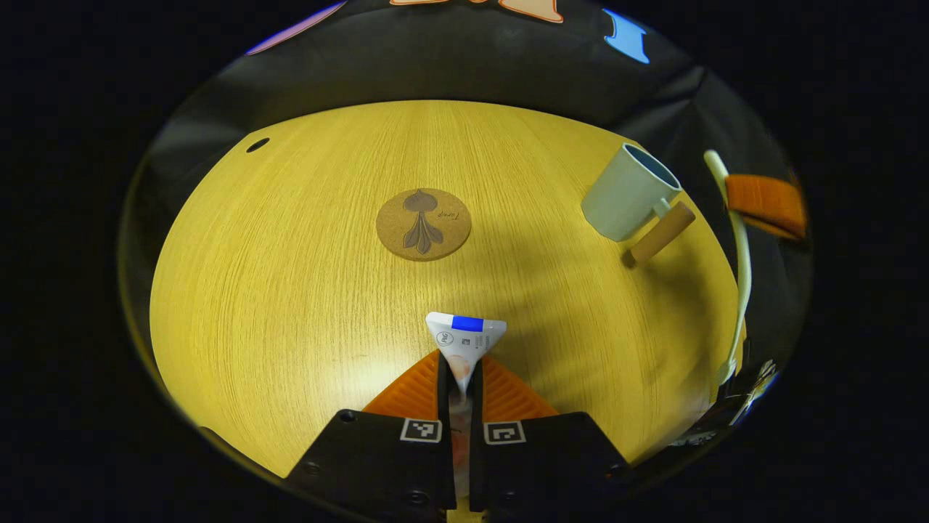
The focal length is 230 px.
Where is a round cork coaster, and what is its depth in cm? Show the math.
Pixel: (424, 216)
Opposite edges: (376, 224), (470, 224)
Apparent size = 470 − 376 = 94 px
Real size ≈ 8.4 cm
Depth = focal length × real size ÷ apparent size = 230 × 8.4 ÷ 94 = 20.6 cm
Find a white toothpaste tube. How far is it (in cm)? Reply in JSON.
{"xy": [466, 336], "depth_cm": 12.1}
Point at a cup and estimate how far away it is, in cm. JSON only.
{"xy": [633, 191], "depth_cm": 16.0}
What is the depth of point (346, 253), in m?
0.18
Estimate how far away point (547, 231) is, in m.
0.21
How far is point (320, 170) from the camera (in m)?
0.23
